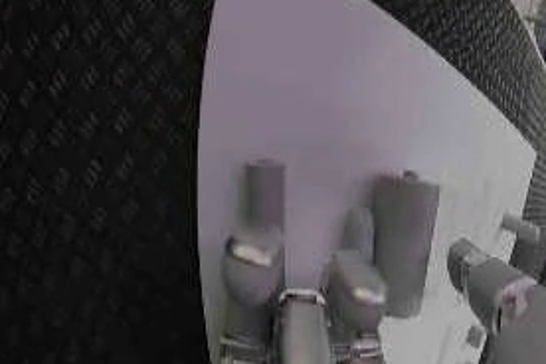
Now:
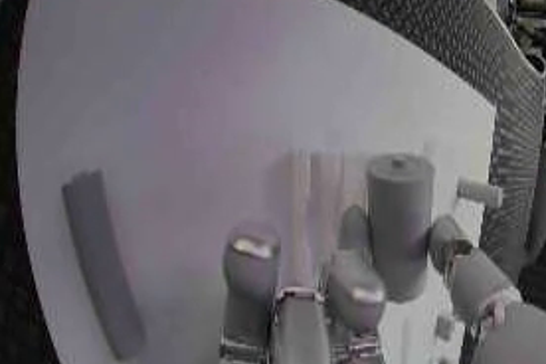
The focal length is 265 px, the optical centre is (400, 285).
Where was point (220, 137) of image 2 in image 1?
[357, 152]
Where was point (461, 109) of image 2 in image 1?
[510, 152]
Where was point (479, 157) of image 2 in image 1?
[516, 195]
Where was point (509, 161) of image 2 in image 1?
[538, 197]
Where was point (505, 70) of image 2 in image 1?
[544, 113]
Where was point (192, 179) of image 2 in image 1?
[333, 179]
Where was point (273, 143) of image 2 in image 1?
[389, 164]
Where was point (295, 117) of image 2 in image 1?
[405, 147]
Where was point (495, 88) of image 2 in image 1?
[536, 133]
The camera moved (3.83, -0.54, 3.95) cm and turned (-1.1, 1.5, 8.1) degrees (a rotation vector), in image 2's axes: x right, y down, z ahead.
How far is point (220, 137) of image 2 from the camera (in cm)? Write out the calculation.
Same point in image 1: (357, 152)
Lens distortion: too large to triangulate
Estimated depth ≈ 8.4 cm
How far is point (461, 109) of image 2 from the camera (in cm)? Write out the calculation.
Same point in image 1: (510, 152)
Lens distortion: too large to triangulate
Estimated depth ≈ 22.7 cm
